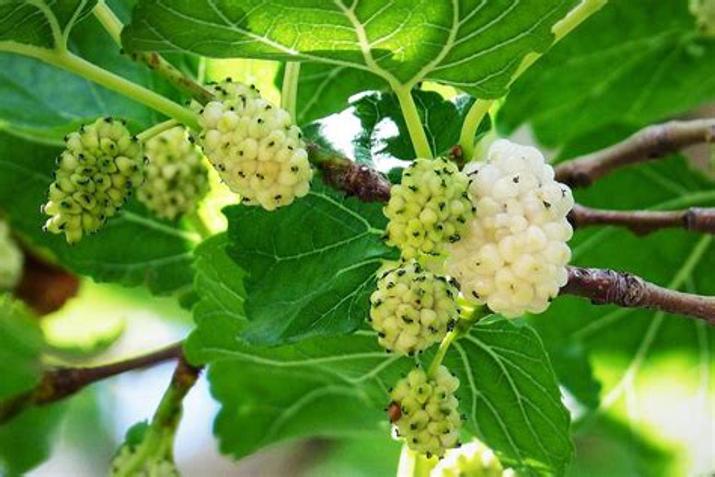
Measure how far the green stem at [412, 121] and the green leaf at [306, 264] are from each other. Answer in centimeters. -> It's about 2.6 centimeters.
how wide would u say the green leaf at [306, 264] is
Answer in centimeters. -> 2.0 centimeters wide.
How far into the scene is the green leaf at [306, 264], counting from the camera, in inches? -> Looks like 10.6 inches.
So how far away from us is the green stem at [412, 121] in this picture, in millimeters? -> That's 258 millimeters.
